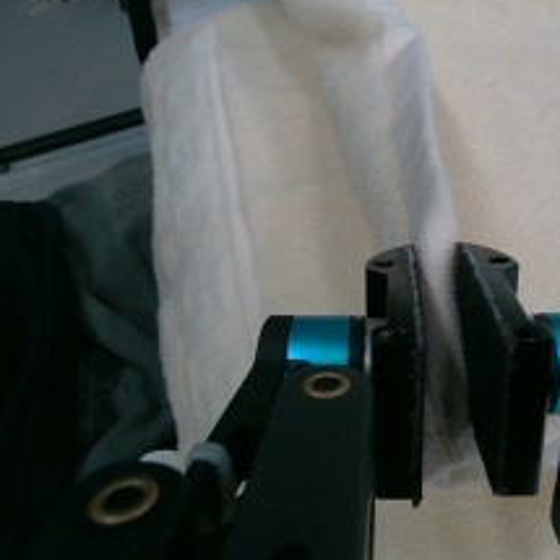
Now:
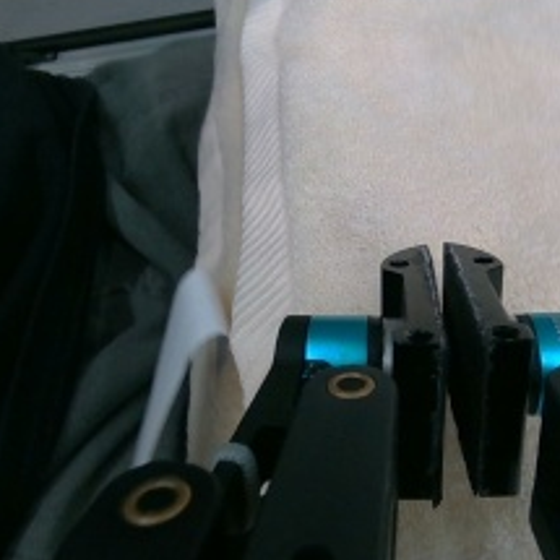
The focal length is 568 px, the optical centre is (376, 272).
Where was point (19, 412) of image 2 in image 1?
[26, 516]
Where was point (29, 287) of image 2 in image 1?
[23, 402]
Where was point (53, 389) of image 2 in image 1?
[54, 490]
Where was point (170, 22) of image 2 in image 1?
[116, 120]
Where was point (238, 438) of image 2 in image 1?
on the gripper
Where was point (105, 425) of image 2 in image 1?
hidden
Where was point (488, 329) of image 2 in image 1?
on the gripper
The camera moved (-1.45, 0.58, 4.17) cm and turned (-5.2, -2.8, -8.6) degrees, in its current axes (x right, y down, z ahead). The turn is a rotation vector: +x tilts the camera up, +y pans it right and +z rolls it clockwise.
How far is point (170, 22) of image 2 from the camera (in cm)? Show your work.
In image 1: (116, 120)
Lens distortion: small
With the camera's turn undone = (116, 120) rotated by (5.2, 2.8, 8.6) degrees = (171, 31)
Shift in y = 31 - 22 = 9 px, too small to triangulate
Estimated depth ≈ 138.1 cm
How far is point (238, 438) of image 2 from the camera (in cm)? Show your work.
In image 1: it moves with the camera, so can't triangulate
Estimated depth ≈ 7.1 cm
